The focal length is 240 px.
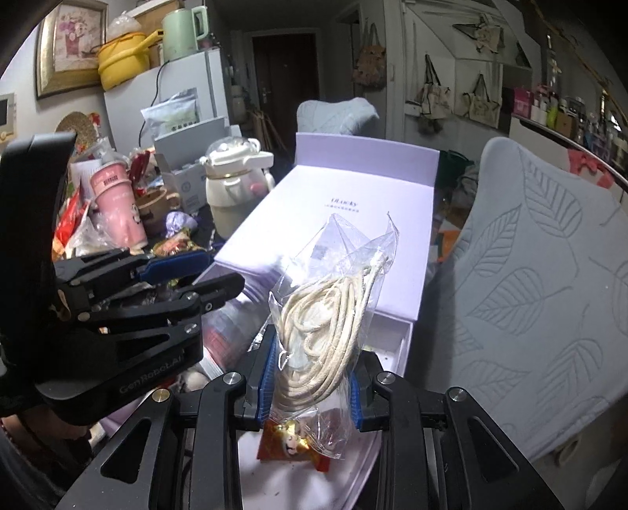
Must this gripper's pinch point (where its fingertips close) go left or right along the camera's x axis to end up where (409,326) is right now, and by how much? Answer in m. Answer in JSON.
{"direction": "right", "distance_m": 0.084}

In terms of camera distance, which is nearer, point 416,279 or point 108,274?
point 108,274

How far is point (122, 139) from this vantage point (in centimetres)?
64.8

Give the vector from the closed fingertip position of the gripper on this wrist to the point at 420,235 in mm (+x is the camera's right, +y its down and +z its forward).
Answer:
(122, -72, 116)

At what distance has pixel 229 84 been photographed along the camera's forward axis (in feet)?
2.274

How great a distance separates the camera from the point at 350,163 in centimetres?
33.9

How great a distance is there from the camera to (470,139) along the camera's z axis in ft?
4.724

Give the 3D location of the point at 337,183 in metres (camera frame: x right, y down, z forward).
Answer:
(0.040, -0.120, 0.327)

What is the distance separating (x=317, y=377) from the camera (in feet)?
0.284

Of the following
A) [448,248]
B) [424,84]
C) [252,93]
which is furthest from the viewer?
[252,93]

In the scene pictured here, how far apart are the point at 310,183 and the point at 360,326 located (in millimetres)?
282

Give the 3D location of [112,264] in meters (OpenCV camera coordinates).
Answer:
(-0.130, -0.002, 0.120)

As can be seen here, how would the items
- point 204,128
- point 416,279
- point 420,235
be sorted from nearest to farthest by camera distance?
point 416,279 → point 420,235 → point 204,128

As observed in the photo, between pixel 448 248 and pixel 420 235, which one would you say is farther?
pixel 448 248

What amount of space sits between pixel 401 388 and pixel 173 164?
58.9cm

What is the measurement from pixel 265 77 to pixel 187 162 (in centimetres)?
328.4

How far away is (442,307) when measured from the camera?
1.233 feet

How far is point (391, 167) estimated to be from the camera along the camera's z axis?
12.40 inches

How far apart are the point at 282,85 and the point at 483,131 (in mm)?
2765

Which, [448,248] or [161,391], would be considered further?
[448,248]

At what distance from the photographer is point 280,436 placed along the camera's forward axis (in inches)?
5.82

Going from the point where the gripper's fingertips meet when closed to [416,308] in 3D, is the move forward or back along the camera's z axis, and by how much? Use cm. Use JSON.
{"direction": "forward", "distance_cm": 6.5}

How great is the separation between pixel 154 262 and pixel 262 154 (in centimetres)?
25.7

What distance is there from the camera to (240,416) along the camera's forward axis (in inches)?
2.52

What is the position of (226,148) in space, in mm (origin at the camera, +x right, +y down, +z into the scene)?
(-118, -171, 301)

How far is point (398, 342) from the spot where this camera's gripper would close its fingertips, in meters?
0.117

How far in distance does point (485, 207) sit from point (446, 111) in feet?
5.748
